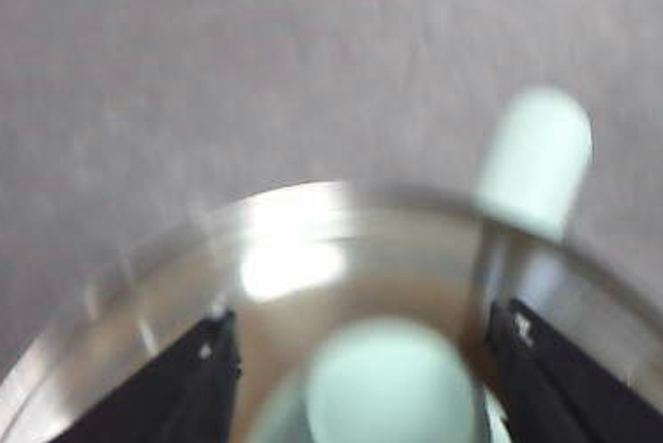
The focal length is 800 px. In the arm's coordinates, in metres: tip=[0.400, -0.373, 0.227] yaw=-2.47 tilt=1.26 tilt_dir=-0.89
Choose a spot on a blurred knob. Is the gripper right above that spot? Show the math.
Blurred knob: pixel (383, 436)
Where the gripper would land: (376, 348)
Gap right in the image ~ 0.001 m
Gap up in the image ~ -0.013 m
Image right, in the arm's axes = (cos(yaw), sin(yaw)) = (cos(-2.47), sin(-2.47)) = (-0.783, -0.622)
Image up, in the arm's axes = (-sin(yaw), cos(yaw)) = (0.622, -0.783)
Move = gap right * image right + gap up * image up = 0.001 * (-0.783, -0.622) + (-0.013) * (0.622, -0.783) = (-0.009, 0.010) m
Goal = tip + move = (0.400, -0.373) + (-0.009, 0.010) = (0.391, -0.363) m
Length of the move = sqrt((-0.009)**2 + 0.010**2) = 0.013 m
Lined up (within 0.02 m)? 0.013 < 0.02, so yes
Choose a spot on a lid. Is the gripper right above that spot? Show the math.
Lid: pixel (147, 297)
Where the gripper would land: (376, 348)
Gap right in the image ~ -0.053 m
Gap up in the image ~ 0.044 m
Image right, in the arm's axes = (cos(yaw), sin(yaw)) = (cos(-2.47), sin(-2.47)) = (-0.783, -0.622)
Image up, in the arm's axes = (-sin(yaw), cos(yaw)) = (0.622, -0.783)
Move = gap right * image right + gap up * image up = -0.053 * (-0.783, -0.622) + 0.044 * (0.622, -0.783) = (0.069, -0.001) m
Goal = tip + move = (0.400, -0.373) + (0.069, -0.001) = (0.469, -0.374) m
Length of the move = sqrt(0.069**2 + (-0.001)**2) = 0.069 m
Lined up (within 0.02 m)? 0.069 >= 0.02, so no
